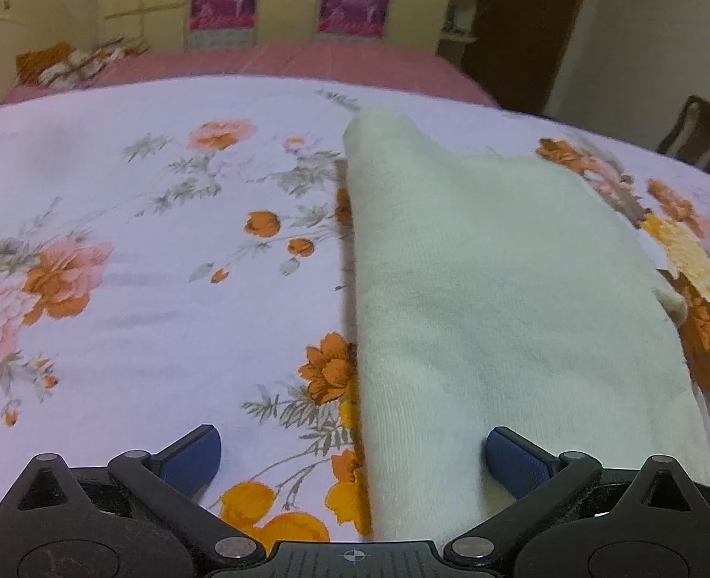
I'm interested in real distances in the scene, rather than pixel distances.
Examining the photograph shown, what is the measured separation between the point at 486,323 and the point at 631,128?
3.121m

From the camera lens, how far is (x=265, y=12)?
6.349ft

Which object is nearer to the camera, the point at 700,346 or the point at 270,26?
the point at 700,346

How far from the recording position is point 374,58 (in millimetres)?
1537

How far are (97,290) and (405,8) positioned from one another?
2561 mm

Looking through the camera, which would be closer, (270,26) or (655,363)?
(655,363)

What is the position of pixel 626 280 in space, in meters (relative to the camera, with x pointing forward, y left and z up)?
(0.197, -0.154, 0.009)

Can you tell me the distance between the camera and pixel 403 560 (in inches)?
2.23

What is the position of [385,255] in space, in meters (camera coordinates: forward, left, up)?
(0.183, -0.013, 0.015)

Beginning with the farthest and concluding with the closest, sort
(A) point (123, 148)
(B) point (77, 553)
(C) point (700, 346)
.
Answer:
1. (A) point (123, 148)
2. (C) point (700, 346)
3. (B) point (77, 553)

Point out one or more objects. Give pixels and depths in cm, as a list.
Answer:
- small cream knit garment (490, 305): 17.4 cm
- pink bed (274, 64): 134.6 cm
- floral bedsheet (83, 295): 17.6 cm

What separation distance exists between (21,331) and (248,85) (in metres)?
0.339

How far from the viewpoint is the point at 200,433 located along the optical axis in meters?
0.119

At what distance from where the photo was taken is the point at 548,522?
0.065m

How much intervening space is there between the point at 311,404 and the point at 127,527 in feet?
0.348

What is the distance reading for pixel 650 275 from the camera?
0.669 feet

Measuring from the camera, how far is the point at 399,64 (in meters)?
1.535

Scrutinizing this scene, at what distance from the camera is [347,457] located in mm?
146
